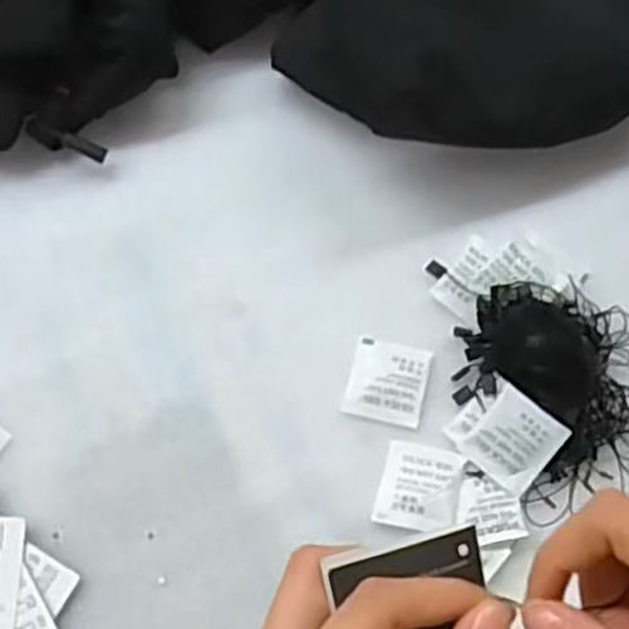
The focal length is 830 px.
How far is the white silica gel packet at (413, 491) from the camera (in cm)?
41.3
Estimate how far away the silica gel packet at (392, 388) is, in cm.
42.8
